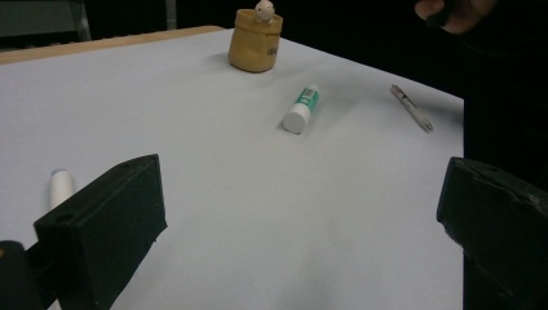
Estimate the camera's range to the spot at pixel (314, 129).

Approximately 32.8 centimetres.

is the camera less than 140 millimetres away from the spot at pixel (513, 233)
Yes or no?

Yes.

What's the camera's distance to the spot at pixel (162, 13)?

It's about 178.3 centimetres away.

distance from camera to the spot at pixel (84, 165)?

Somewhere near 21.7 centimetres.

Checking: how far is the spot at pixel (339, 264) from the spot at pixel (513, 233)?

13.4 centimetres

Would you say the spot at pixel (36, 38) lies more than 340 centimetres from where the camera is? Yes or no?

No.

